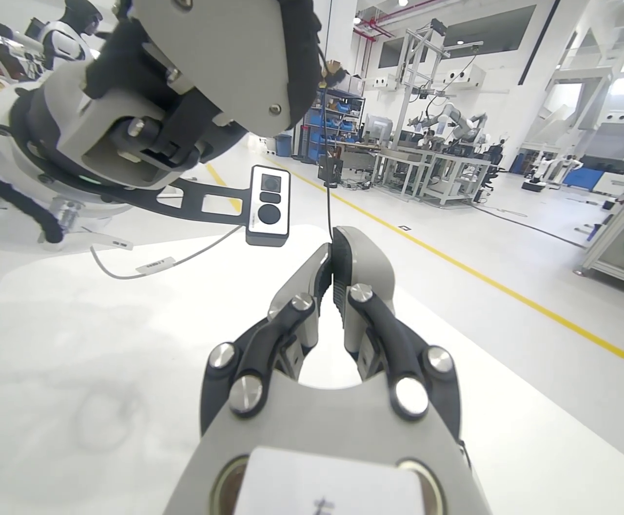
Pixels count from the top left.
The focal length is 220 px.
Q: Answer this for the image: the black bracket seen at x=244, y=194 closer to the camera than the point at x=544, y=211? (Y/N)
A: Y.
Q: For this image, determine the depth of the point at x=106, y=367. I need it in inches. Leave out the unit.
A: 9.7
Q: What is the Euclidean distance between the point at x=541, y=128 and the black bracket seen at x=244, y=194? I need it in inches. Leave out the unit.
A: 295.5
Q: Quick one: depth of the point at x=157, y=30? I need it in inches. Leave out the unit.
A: 2.5
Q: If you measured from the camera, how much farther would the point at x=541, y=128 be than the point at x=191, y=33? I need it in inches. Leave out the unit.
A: 198.6
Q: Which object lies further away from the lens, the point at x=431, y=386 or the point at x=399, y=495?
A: point at x=431, y=386
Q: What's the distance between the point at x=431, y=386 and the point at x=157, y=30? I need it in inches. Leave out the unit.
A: 5.1
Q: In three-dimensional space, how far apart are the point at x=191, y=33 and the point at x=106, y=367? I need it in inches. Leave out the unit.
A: 13.8
